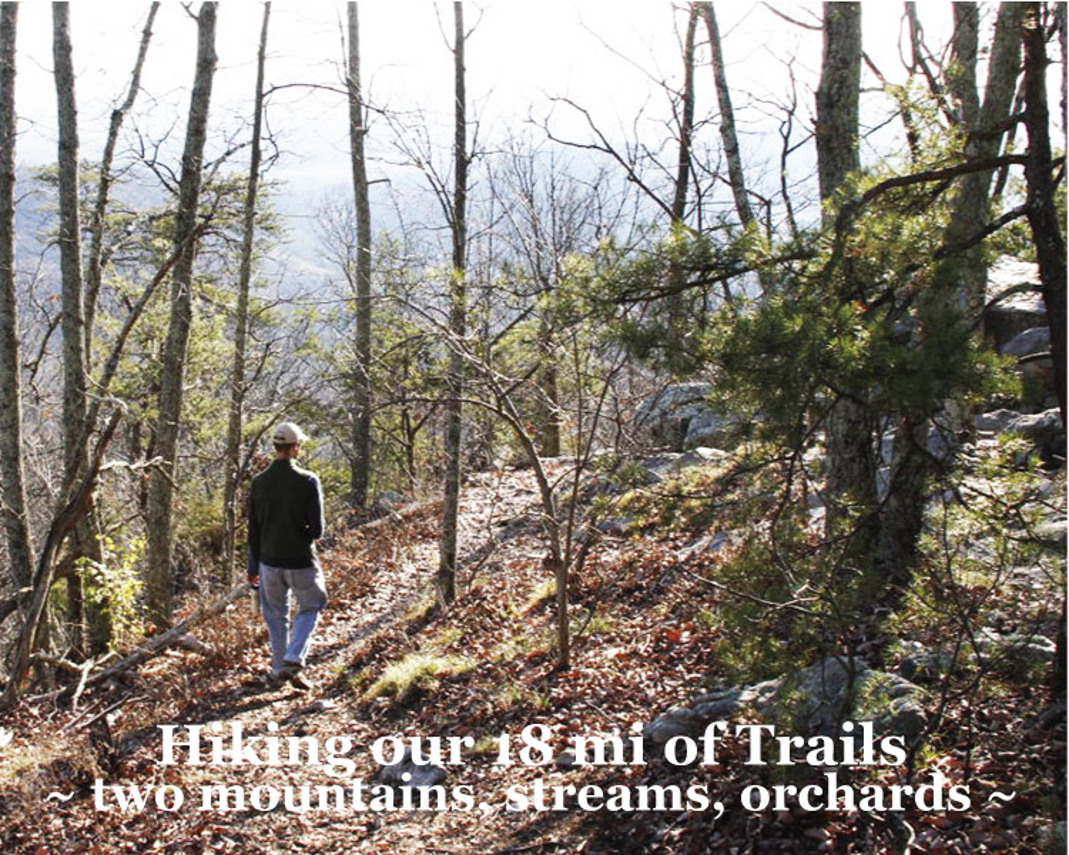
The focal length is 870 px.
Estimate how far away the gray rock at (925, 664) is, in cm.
501.2
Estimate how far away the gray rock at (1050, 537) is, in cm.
347.1
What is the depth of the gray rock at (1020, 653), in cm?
378.7
